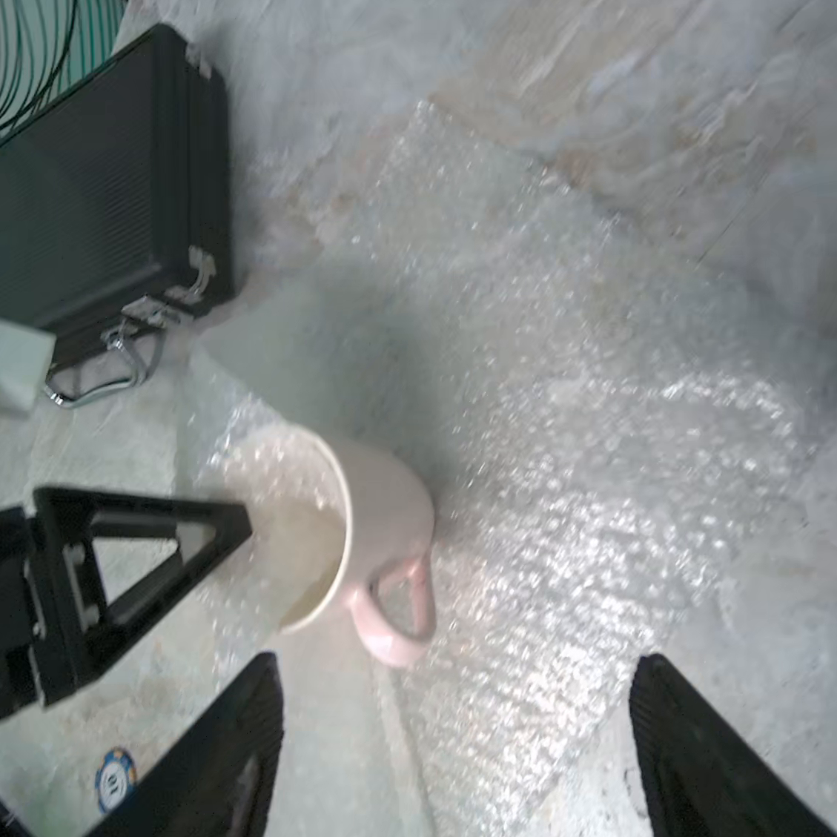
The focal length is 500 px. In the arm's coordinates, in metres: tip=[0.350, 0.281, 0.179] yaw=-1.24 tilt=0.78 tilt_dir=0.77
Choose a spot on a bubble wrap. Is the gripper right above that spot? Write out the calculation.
Bubble wrap: at (603, 402)
Where the gripper would land: (591, 585)
Gap right in the picture ≈ 0.011 m
Gap up in the picture ≈ 0.088 m
Picture right, in the arm's axes = (cos(yaw), sin(yaw)) = (cos(-1.24), sin(-1.24)) = (0.325, -0.946)
Picture up, in the arm's axes = (-sin(yaw), cos(yaw)) = (0.946, 0.325)
Move = gap right · picture right + gap up · picture up = 0.011 · (0.325, -0.946) + 0.088 · (0.946, 0.325) = (0.087, 0.018) m
Target = tip + move = (0.350, 0.281) + (0.087, 0.018) = (0.437, 0.299) m
Length of the move = √(0.087² + 0.018²) = 0.089 m
Lined up (within 0.02 m)? 0.089 ≥ 0.02, so no
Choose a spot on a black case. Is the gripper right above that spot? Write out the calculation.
Black case: at (88, 217)
Where the gripper would land: (591, 585)
Gap right in the picture ≈ -0.353 m
Gap up in the picture ≈ 0.242 m
Picture right, in the arm's axes = (cos(yaw), sin(yaw)) = (cos(-1.24), sin(-1.24)) = (0.325, -0.946)
Picture up, in the arm's axes = (-sin(yaw), cos(yaw)) = (0.946, 0.325)
Move = gap right · picture right + gap up · picture up = -0.353 · (0.325, -0.946) + 0.242 · (0.946, 0.325) = (0.114, 0.413) m
Target = tip + move = (0.350, 0.281) + (0.114, 0.413) = (0.464, 0.694) m
Length of the move = √(0.114² + 0.413²) = 0.428 m
Lined up (within 0.02 m)? 0.428 ≥ 0.02, so no
